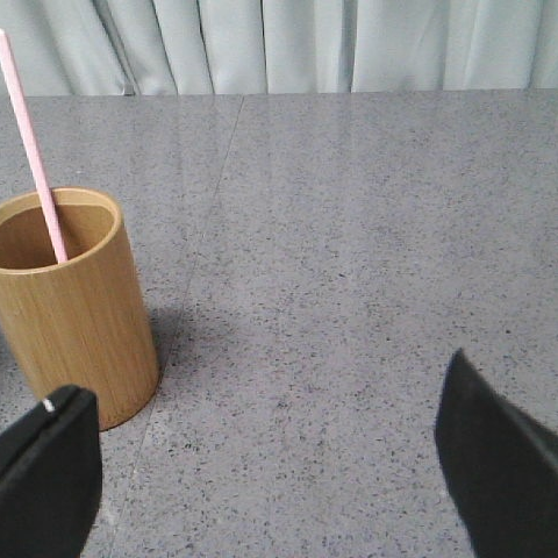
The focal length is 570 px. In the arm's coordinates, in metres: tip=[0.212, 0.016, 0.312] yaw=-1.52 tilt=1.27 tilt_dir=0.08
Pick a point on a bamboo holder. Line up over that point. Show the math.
Bamboo holder: at (72, 316)
Going straight down, the gripper lands: below the picture
Gap right in the picture ≈ -0.109 m
Gap up in the picture ≈ 0.149 m
Picture right, in the arm's axes = (cos(yaw), sin(yaw)) = (cos(-1.52), sin(-1.52)) = (0.051, -0.999)
Picture up, in the arm's axes = (-sin(yaw), cos(yaw)) = (0.999, 0.051)
Move = gap right × picture right + gap up × picture up = -0.109 × (0.051, -0.999) + 0.149 × (0.999, 0.051) = (0.143, 0.116) m
Goal = tip + move = (0.212, 0.016) + (0.143, 0.116) = (0.355, 0.132) m
Length of the move = √(0.143² + 0.116²) = 0.184 m
Lined up before the move (within 0.02 m)? 0.184 ≥ 0.02, so no
